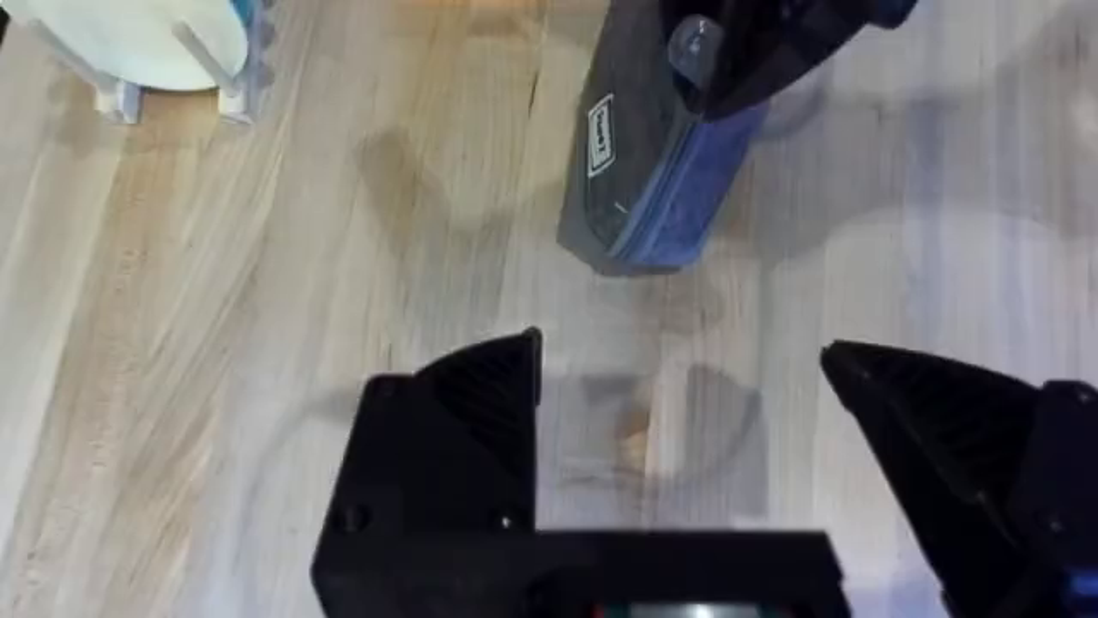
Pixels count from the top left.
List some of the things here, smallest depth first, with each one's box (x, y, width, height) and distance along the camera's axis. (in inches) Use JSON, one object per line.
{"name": "white plate", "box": [22, 0, 227, 91], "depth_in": 12.8}
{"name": "white dish rack", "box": [0, 0, 262, 124], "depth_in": 13.8}

